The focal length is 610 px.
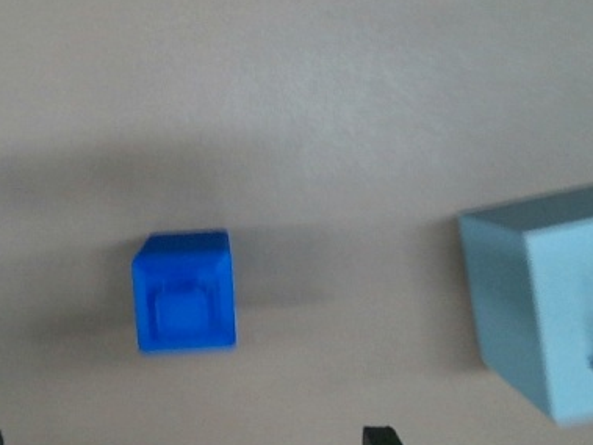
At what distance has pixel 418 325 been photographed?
0.359m

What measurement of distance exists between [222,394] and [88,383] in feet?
0.258

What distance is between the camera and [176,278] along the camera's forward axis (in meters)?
0.266

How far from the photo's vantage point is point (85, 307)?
0.335 meters

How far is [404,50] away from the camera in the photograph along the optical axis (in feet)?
1.114

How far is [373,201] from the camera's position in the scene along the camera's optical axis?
13.69 inches

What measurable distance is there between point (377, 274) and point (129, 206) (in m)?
0.147

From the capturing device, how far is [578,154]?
359 millimetres

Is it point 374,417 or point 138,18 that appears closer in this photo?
point 138,18

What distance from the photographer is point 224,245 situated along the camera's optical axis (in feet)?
0.982

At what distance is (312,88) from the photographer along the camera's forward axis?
336mm

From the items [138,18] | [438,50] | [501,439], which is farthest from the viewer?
[501,439]

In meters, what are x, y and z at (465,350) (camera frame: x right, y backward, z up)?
(0.097, -0.364, -0.074)

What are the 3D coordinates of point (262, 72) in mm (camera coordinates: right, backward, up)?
(-19, -331, 82)

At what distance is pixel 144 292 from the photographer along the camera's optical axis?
0.263 m

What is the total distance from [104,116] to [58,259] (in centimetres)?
8.5

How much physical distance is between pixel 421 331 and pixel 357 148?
0.370 feet

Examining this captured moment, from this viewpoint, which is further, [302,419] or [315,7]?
[302,419]

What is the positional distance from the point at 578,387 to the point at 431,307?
0.091 m

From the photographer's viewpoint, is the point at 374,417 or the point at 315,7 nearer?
the point at 315,7

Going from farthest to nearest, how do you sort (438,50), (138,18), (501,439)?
(501,439)
(438,50)
(138,18)

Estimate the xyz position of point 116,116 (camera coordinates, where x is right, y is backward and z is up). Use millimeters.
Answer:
(-100, -324, 59)

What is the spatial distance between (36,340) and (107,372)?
44mm
